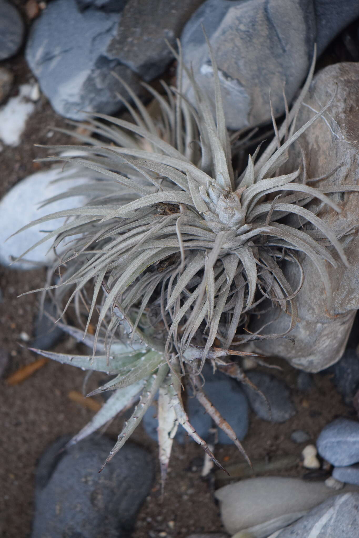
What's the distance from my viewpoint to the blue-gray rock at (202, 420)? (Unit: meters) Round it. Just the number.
0.37
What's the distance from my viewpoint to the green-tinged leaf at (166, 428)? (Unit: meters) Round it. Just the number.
0.31
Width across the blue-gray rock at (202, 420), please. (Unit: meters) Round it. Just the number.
0.08
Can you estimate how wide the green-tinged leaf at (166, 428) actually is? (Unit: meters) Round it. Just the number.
0.01
